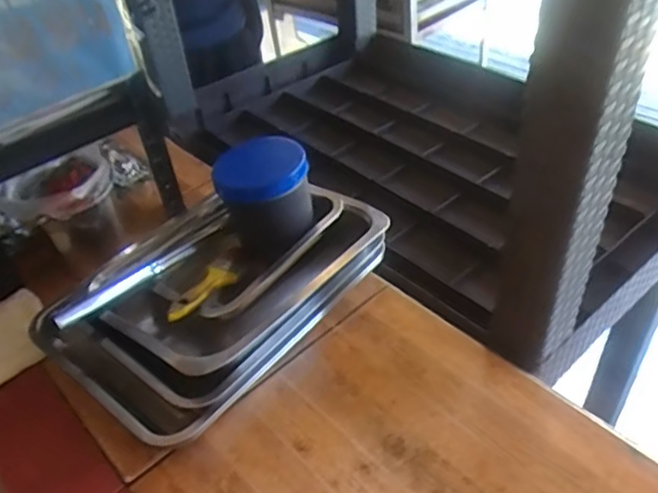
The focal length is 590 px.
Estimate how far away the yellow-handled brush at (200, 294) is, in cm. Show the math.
Opposite edges: (167, 320), (235, 272)
Real size parallel to the image plane ≈ 9.9 cm
Apparent size = √((235 - 167)² + (320 - 272)²) = 83 px
Distance from the camera = focal length × real size / apparent size = 590 × 9.9 / 83 = 70.4 cm
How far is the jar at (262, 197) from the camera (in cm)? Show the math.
Opposite edges: (266, 135), (265, 259)
Real size parallel to the image plane ≈ 15.8 cm
Apparent size = √((266 - 265)² + (259 - 135)²) = 124 px
Distance from the camera = focal length × real size / apparent size = 590 × 15.8 / 124 = 75.2 cm
